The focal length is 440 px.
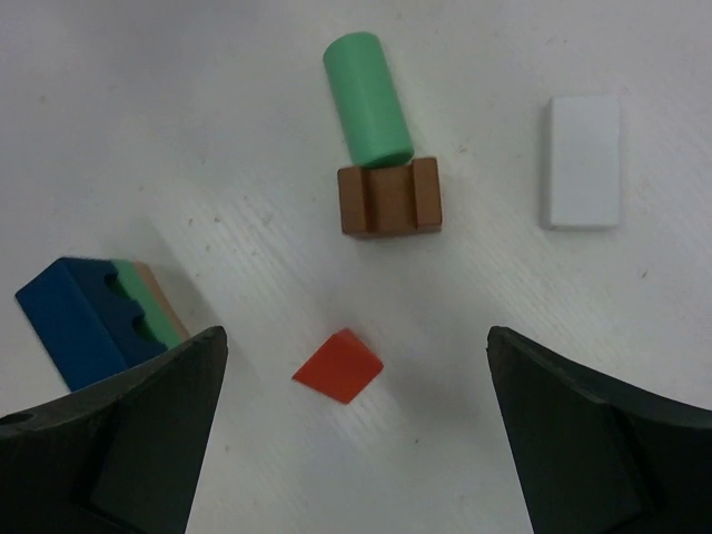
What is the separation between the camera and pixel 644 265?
201 millimetres

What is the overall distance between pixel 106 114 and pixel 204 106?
62 millimetres

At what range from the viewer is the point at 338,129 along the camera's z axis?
22.8 cm

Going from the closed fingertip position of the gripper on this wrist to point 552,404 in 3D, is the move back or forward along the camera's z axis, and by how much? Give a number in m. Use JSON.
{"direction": "back", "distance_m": 0.049}

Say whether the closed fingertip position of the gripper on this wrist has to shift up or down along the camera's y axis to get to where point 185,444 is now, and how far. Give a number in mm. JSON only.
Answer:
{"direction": "down", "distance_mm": 26}

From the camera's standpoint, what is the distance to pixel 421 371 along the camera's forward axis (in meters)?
0.216

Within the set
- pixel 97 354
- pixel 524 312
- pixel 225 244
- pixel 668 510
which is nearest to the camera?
pixel 668 510

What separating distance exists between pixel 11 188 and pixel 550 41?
1.028 ft

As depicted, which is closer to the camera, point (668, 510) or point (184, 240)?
point (668, 510)

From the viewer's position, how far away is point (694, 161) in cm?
19.9

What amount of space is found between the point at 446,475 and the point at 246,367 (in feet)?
0.378

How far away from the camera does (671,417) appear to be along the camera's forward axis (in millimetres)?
68

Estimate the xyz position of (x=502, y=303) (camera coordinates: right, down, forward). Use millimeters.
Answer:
(66, 14, 211)

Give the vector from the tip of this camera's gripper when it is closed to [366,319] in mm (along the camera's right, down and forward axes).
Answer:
(2, 5, 73)

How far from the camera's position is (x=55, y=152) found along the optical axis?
256 millimetres

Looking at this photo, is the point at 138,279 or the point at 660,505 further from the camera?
the point at 138,279

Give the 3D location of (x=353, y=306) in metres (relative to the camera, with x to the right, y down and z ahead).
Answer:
(-0.006, 0.017, 0.223)

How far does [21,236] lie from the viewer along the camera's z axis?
10.13 inches

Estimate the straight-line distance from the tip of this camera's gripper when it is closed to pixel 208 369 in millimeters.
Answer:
50

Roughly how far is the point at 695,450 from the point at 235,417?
0.214 m

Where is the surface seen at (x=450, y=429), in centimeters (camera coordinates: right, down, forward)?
(4.1, 7.6, 21.3)

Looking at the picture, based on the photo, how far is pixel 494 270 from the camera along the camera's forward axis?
0.697ft

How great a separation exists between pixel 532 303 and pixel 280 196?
0.138 m

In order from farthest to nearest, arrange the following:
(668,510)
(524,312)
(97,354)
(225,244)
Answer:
(225,244), (524,312), (97,354), (668,510)

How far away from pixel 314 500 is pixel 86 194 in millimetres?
213

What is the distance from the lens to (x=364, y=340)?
0.727ft

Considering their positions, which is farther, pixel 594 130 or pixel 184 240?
pixel 184 240
